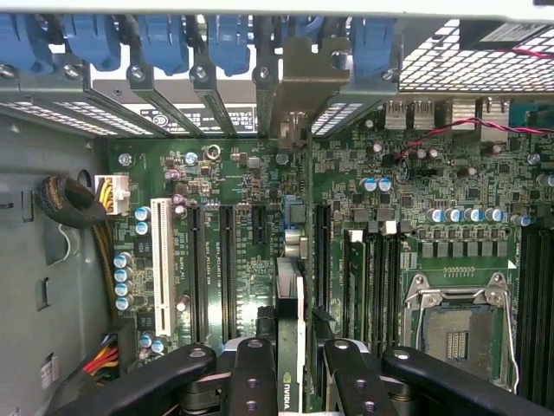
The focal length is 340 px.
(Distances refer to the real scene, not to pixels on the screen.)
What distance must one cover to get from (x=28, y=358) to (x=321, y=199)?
6.87 inches

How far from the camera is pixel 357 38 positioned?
0.098 m

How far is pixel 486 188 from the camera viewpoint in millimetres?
228

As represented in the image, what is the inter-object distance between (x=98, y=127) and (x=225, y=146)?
0.241 ft

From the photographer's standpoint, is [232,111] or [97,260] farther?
[97,260]

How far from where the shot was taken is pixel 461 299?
0.231 metres

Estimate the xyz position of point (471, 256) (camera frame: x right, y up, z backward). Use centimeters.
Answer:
(13.3, -3.0, -23.0)

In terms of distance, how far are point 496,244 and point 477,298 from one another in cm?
3.9

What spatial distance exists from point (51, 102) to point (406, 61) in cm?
13.6

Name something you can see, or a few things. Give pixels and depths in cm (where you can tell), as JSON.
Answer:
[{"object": "green motherboard", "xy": [226, 173], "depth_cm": 22.0}, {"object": "gpu", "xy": [290, 295]}]

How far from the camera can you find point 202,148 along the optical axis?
21.8 cm

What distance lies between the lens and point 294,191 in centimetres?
22.2

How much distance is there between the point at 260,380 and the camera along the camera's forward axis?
0.084 meters

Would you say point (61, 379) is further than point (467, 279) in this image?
No

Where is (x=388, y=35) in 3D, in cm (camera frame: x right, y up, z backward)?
(3.2, 5.0, -9.7)

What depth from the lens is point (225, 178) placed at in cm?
22.0

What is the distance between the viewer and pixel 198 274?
8.74 inches
